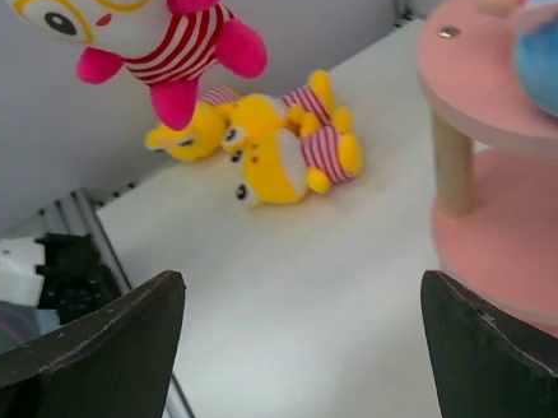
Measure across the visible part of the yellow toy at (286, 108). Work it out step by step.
Real size ≈ 16.9 cm
Edges: (229, 122), (334, 97)
Apparent size = √((334 − 229)² + (122 − 97)²) = 108 px
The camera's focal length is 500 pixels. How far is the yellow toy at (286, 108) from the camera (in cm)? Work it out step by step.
Distance = focal length × real size / apparent size = 500 × 16.9 / 108 = 78.2 cm
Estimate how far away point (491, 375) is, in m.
0.094
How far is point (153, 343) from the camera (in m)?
0.119
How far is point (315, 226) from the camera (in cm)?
69.8
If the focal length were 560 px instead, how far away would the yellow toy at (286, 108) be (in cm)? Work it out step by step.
Distance = focal length × real size / apparent size = 560 × 16.9 / 108 = 87.6 cm
